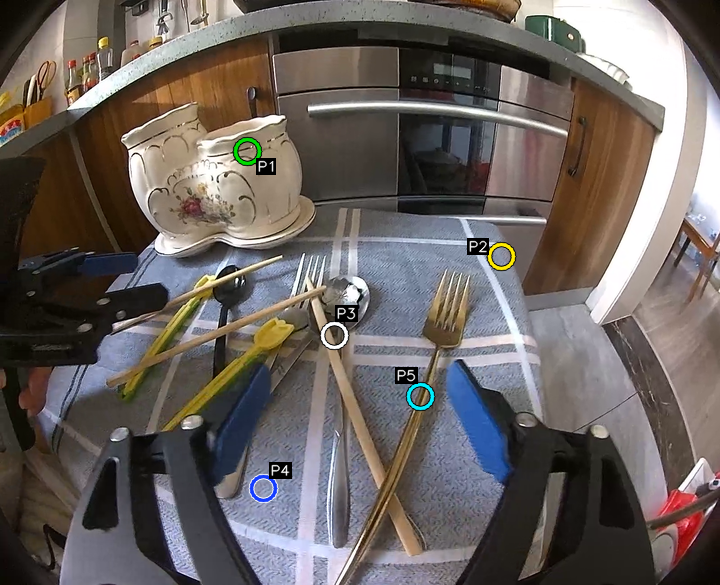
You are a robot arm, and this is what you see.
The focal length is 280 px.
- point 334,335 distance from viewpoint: 7.2 inches
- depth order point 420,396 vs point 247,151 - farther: point 247,151
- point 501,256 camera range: 9.4 inches
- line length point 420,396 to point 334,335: 2.8 inches
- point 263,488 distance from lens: 4.5 inches
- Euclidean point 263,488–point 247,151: 8.8 inches
